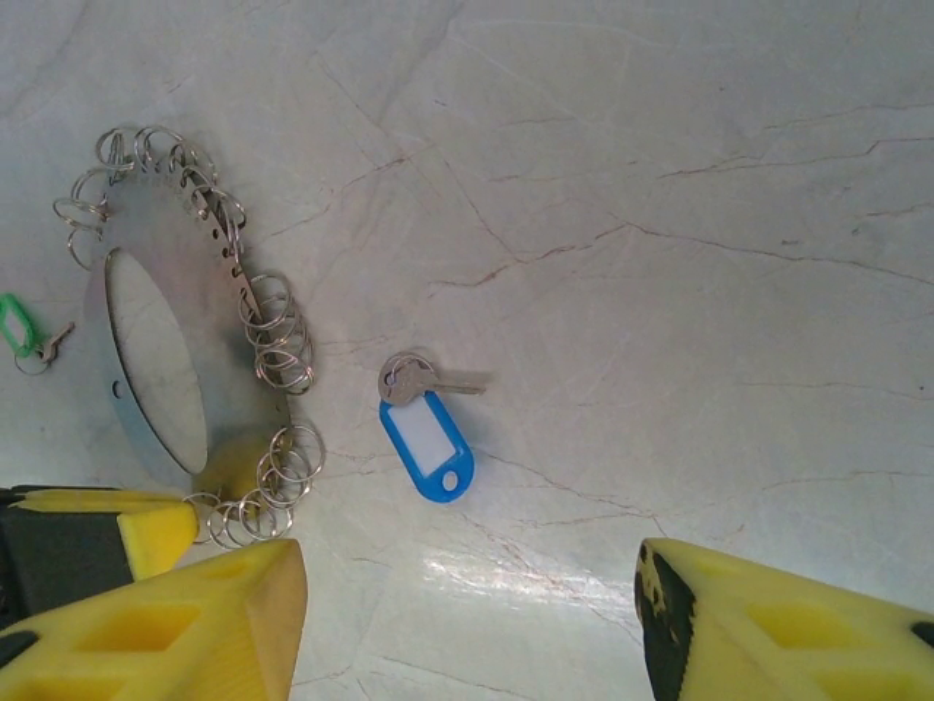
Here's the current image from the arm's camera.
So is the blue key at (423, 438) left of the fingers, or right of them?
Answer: left
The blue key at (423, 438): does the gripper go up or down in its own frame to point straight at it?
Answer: down
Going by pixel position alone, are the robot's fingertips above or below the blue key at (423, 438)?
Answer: below
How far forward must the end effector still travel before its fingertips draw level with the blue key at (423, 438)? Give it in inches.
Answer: 3.6
